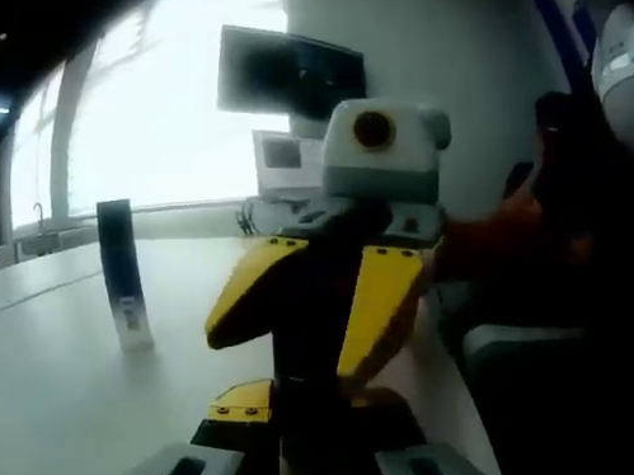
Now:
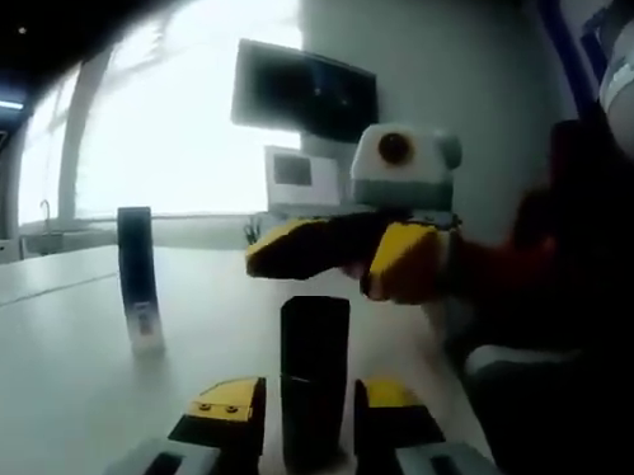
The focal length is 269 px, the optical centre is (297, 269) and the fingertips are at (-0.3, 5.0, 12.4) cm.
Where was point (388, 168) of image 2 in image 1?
[366, 152]
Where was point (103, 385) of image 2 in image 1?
[96, 383]
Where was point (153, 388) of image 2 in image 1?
[143, 383]
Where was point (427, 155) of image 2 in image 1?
[410, 134]
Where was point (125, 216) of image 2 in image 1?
[104, 211]
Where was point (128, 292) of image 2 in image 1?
[113, 288]
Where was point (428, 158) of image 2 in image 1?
[412, 137]
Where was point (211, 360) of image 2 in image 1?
[202, 350]
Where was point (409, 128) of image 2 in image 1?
[388, 105]
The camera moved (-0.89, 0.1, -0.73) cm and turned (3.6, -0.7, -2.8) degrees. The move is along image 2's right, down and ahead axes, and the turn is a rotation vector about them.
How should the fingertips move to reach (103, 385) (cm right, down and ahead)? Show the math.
Match in image 1: (96, 383)
Lens distortion: too large to triangulate
Depth by eye ~ 15.9 cm
Right of the camera ~ -15.5 cm
Down from the camera ~ 9.3 cm
Offset = (right, down, depth) - fingertips = (-15.5, 9.3, 15.9) - (-0.3, 5.0, 12.4) = (-15.2, 4.3, 3.5) cm
Between the fingers? no
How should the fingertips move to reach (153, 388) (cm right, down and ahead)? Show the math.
Match in image 1: (143, 383)
Lens distortion: too large to triangulate
Depth by eye ~ 17.2 cm
Right of the camera ~ -11.2 cm
Down from the camera ~ 9.2 cm
Offset = (right, down, depth) - fingertips = (-11.2, 9.2, 17.2) - (-0.3, 5.0, 12.4) = (-10.9, 4.2, 4.8) cm
Between the fingers? no
